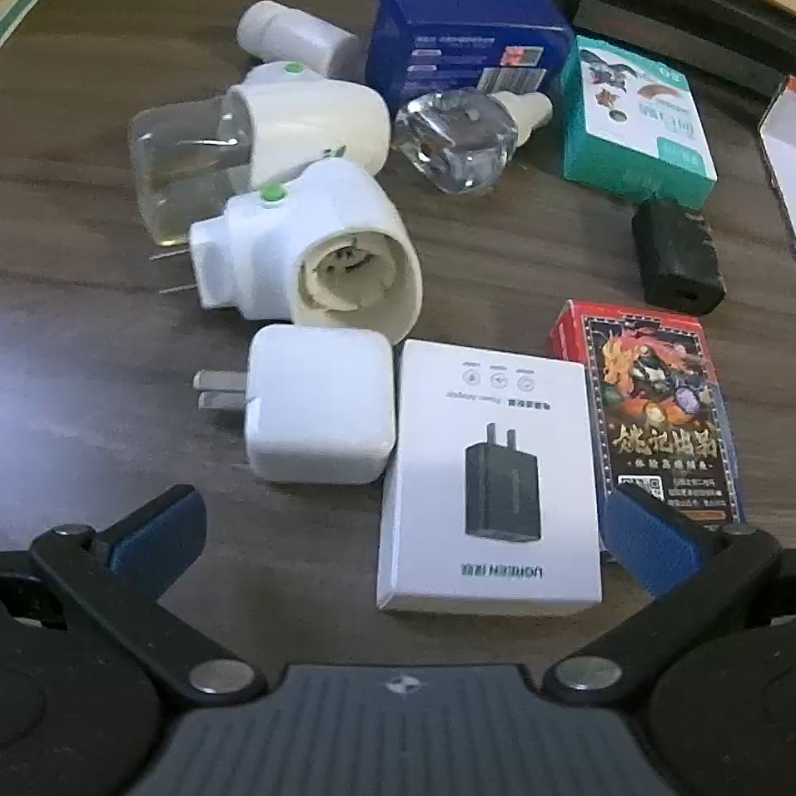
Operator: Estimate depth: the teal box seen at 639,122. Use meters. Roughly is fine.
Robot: It's 0.27m away.
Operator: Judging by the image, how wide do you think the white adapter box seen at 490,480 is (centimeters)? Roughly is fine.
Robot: About 6cm, judging by the image.
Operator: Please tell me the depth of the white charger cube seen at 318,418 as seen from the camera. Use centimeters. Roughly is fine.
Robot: About 17cm from the camera.
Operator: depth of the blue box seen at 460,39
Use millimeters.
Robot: About 245mm.
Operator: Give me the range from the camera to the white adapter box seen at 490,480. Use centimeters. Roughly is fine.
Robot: 17cm or so.
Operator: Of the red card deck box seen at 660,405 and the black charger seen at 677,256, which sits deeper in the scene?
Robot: The black charger, I'd say.
